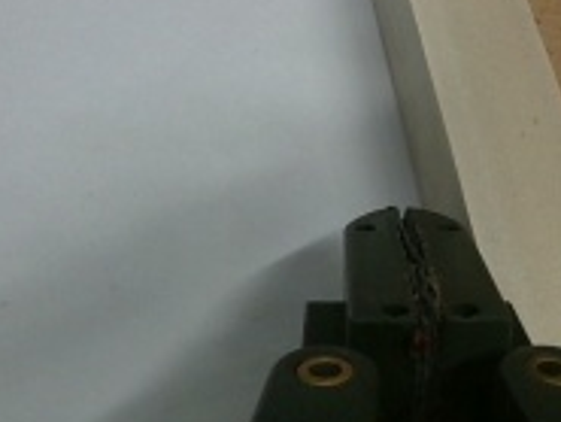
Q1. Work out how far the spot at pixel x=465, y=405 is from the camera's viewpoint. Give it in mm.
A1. Approximately 77 mm.

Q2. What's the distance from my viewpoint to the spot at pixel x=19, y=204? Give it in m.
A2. Approximately 0.119 m.

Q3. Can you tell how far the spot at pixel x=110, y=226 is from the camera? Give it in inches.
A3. Approximately 4.6 in.

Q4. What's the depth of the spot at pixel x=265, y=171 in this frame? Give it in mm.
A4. Approximately 124 mm.

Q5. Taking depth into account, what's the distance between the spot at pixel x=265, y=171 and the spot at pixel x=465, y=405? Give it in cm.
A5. Approximately 6.2 cm.

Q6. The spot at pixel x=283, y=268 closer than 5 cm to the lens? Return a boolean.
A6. False

